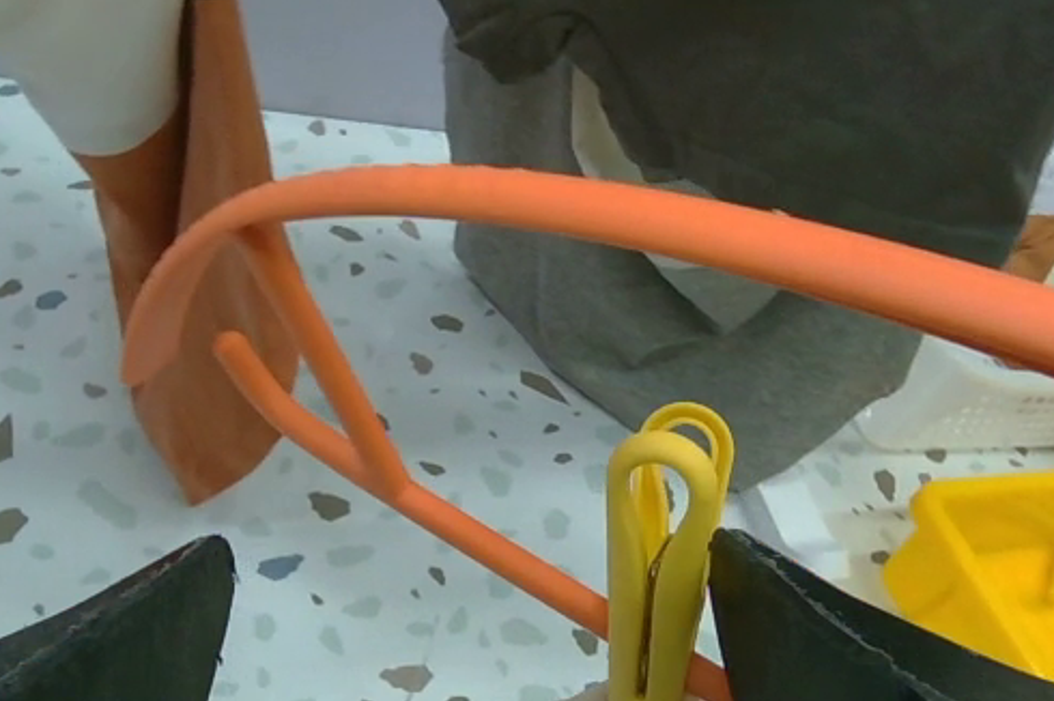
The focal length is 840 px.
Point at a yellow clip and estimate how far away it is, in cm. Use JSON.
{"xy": [661, 577], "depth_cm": 13.4}
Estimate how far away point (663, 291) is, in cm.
42.7
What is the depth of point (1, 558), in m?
0.325
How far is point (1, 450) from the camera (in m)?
0.356
